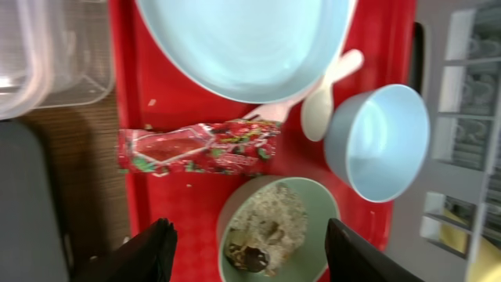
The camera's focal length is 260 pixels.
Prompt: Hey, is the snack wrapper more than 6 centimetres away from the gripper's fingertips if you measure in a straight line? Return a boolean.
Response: True

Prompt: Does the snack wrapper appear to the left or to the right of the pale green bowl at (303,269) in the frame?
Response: Left

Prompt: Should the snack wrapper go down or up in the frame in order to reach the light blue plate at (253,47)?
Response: Up

